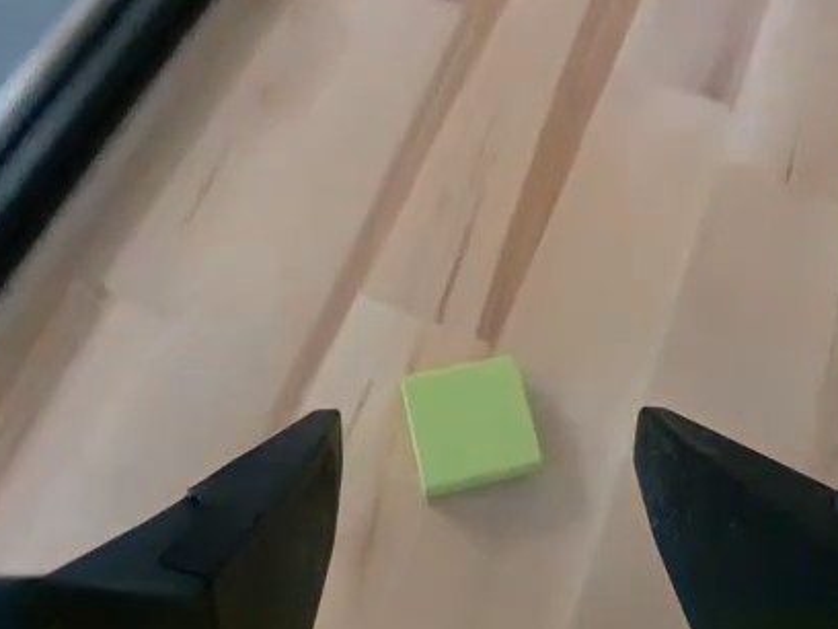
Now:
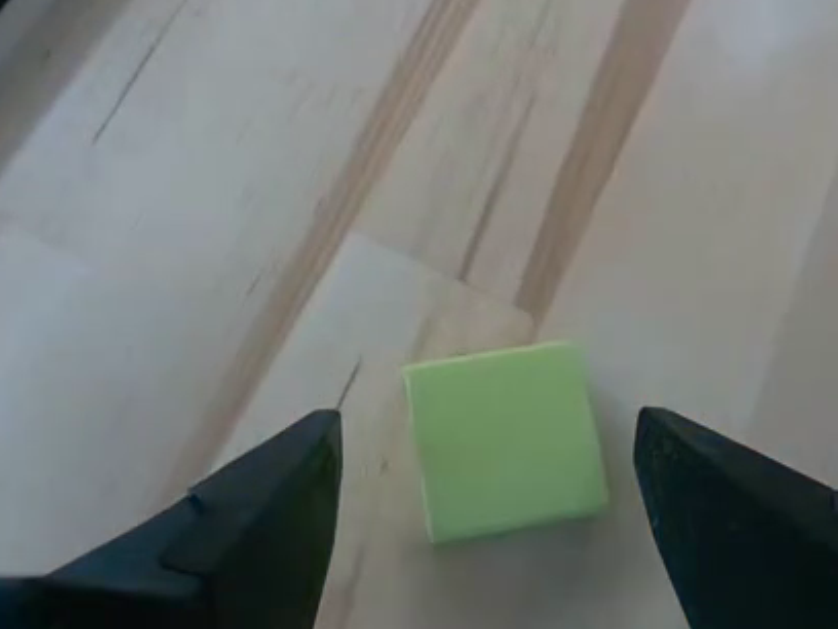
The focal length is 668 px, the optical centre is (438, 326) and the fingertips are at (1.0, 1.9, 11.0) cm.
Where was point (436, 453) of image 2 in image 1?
[426, 435]
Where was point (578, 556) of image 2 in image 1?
[527, 502]
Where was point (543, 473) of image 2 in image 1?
[497, 442]
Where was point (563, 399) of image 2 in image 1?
[509, 393]
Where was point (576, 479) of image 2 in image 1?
[519, 445]
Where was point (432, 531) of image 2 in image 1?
[425, 487]
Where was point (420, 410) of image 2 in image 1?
[413, 406]
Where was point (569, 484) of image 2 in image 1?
[515, 448]
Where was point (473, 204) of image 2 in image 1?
[444, 269]
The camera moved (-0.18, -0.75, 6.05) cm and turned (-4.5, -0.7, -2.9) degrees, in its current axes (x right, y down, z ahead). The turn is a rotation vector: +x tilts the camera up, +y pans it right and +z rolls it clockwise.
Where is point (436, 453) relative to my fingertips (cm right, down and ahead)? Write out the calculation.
Same point in image 1: (426, 435)
Lens distortion: small
Corrected for the turn = (426, 435) rotated by (4.5, 0.7, 2.9) degrees = (430, 381)
Shift in y = 381 - 453 = -72 px
Pixels from centre = 381 - 326 = 55 px
Depth = (focal length * move down - pixels from centre * move ahead) / shift = (668 * (-0.75) - 55 * 6.05) / (-72) = (-501 - 332.75) / (-72) = -833.75 / (-72) = 11.6 cm
Right of the camera = (x - centre x) * depth / focal length = (436 - 438) * 11.6 / 668 = 0.0 cm
Down from the camera = (y - centre y) * depth / focal length = (453 - 326) * 11.6 / 668 = 2.2 cm
From the fingertips = (right, down, depth) - fingertips = (0.0, 2.2, 11.6) - (1.0, 1.9, 11.0) = (-1.0, 0.3, 0.6) cm
Between the fingers? maybe
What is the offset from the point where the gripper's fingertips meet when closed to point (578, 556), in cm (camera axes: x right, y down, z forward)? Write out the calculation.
Same point in image 1: (527, 502)
Lens distortion: small
Corrected for the turn = (527, 502) rotated by (4.5, 0.7, 2.9) degrees = (526, 452)
Shift in y = 452 - 556 = -104 px
Pixels from centre = 452 - 326 = 126 px
Depth = (focal length * move down - pixels from centre * move ahead) / shift = (668 * (-0.75) - 126 * 6.05) / (-104) = (-501 - 762.3) / (-104) = -1263.3 / (-104) = 12.1 cm
Right of the camera = (x - centre x) * depth / focal length = (578 - 438) * 12.1 / 668 = 2.5 cm
Down from the camera = (y - centre y) * depth / focal length = (556 - 326) * 12.1 / 668 = 4.2 cm
From the fingertips = (right, down, depth) - fingertips = (2.5, 4.2, 12.1) - (1.0, 1.9, 11.0) = (1.5, 2.3, 1.1) cm
Between the fingers? no
